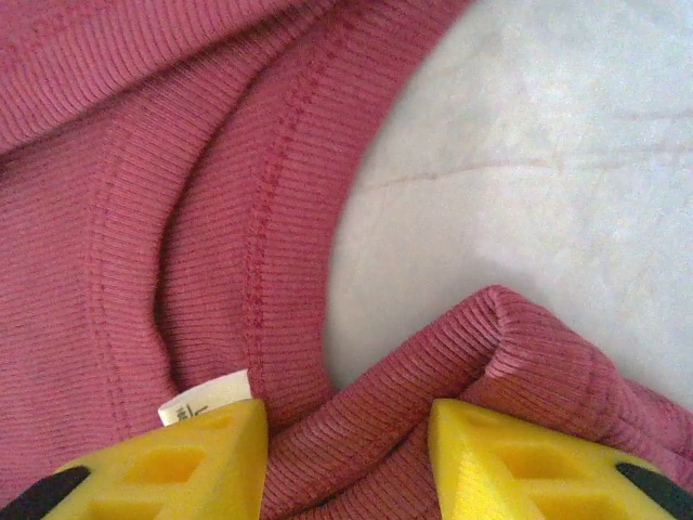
> To move the red cloth @ <184, 138> off the picture by the shortest route, should it be slid right or left?
A) left
B) right
A
> Would pulling the small white label @ <230, 389> to the left bring it closer to the centre of the photo?
A) yes
B) no
B
